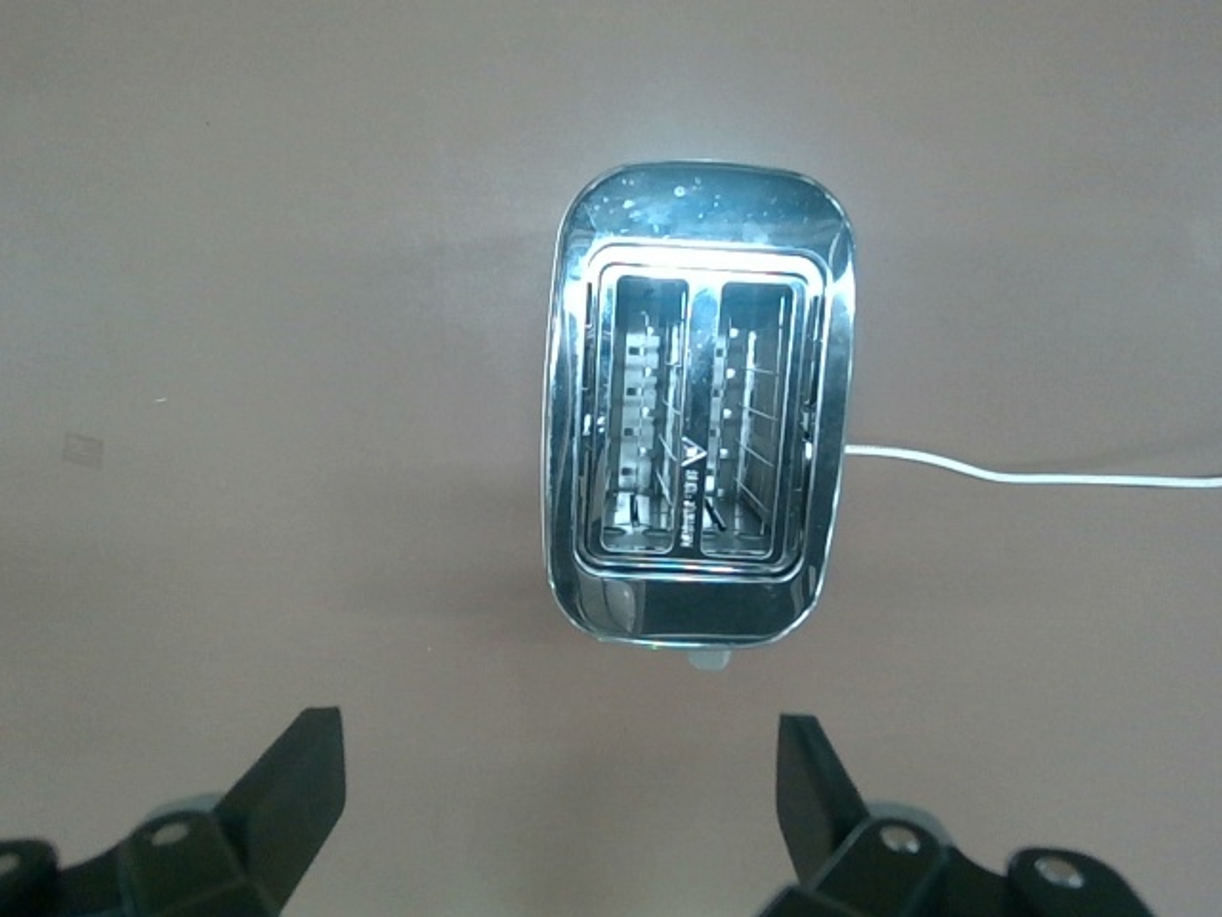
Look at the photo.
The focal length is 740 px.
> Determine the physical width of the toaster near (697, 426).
Something like 15.3 centimeters.
